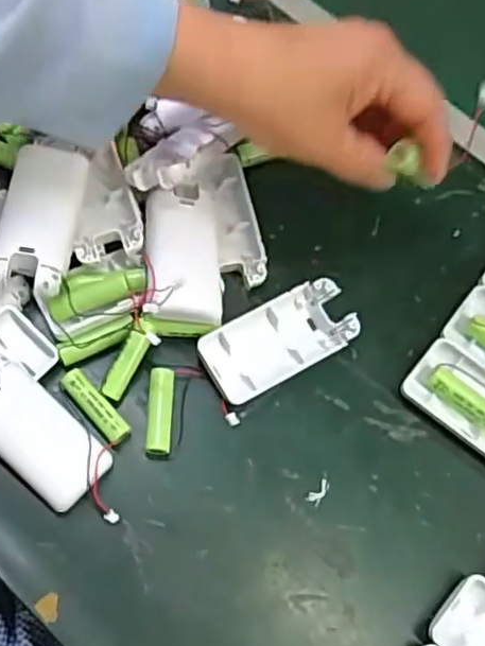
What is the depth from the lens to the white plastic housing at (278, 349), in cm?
39.8
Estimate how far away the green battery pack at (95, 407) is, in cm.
38.4
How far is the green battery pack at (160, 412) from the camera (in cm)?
38.3
